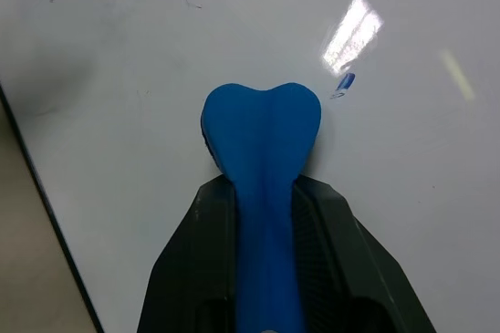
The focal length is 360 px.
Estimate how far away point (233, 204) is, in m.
0.079
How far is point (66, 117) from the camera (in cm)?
16.0
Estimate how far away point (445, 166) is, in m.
0.100
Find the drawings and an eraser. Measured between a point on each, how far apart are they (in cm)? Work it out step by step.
Drawings: at (344, 84), depth ≈ 11.3 cm
Eraser: at (260, 136), depth ≈ 9.6 cm
Difference in the image plane ≈ 3.3 cm
Depth difference = 11.3 - 9.6 = 1.7 cm
Total distance = √(difference in the image plane² + depth difference²) = √(3.3² + 1.7²) = 3.7 cm
